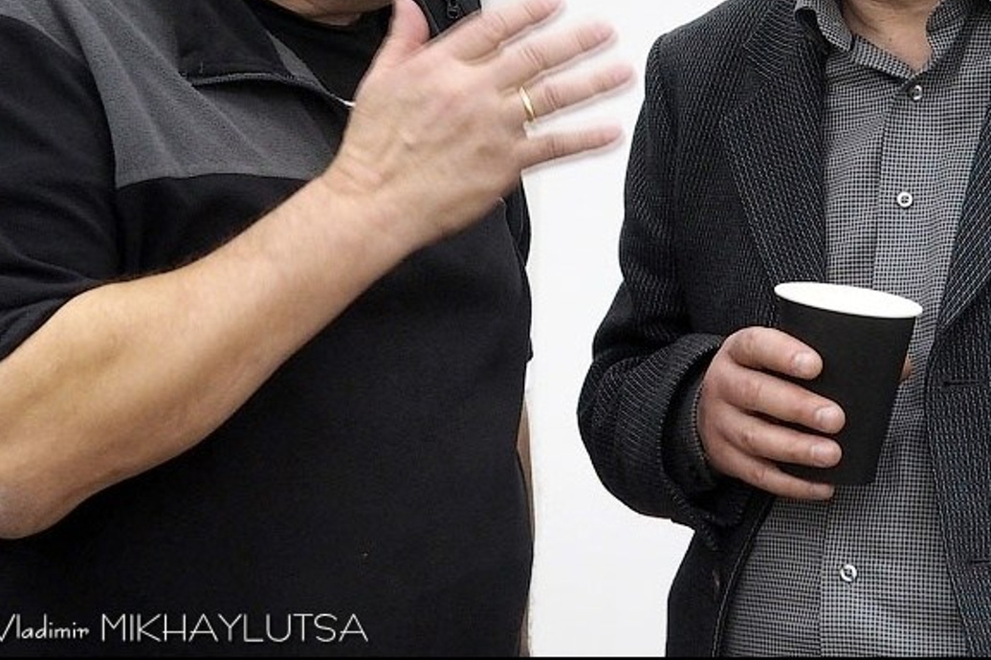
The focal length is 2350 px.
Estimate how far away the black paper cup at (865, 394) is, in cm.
135.4
